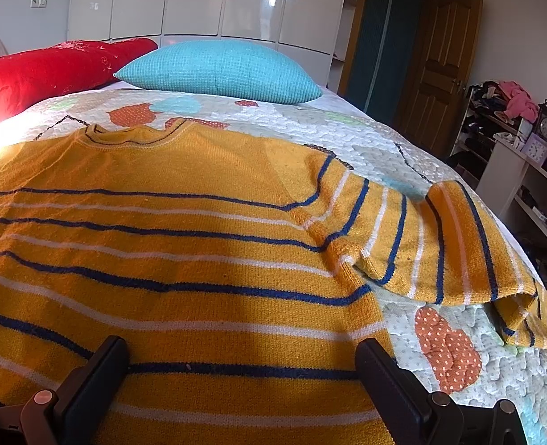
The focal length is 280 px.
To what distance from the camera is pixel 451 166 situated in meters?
1.912

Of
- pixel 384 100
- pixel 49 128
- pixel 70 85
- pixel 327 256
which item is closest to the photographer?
pixel 327 256

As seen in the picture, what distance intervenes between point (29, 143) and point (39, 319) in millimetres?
295

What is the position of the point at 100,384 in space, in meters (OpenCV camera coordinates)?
(-0.056, 0.052, 0.064)

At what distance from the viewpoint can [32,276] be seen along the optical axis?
10.0 cm

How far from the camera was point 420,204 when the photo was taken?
0.847ft

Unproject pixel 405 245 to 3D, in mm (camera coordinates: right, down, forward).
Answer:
(100, 14, 189)

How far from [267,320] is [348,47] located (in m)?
2.936

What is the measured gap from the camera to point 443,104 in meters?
2.053

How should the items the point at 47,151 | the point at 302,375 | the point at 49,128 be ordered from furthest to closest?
the point at 49,128
the point at 47,151
the point at 302,375

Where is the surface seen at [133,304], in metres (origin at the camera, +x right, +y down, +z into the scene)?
(-0.063, 0.036, 0.108)

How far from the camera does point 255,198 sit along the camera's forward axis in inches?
7.98

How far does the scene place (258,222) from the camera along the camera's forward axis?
0.583 feet

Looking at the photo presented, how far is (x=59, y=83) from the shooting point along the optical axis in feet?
1.547

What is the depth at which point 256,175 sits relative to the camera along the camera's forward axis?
23.1 cm

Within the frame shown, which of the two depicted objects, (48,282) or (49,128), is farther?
(49,128)

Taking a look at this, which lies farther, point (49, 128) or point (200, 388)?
point (49, 128)

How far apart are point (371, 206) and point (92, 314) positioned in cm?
20.2

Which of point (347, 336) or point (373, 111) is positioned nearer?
point (347, 336)

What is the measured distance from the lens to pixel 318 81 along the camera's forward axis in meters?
1.950

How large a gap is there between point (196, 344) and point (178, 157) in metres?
0.189

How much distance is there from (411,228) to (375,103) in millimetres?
3229

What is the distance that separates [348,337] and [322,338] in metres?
0.015
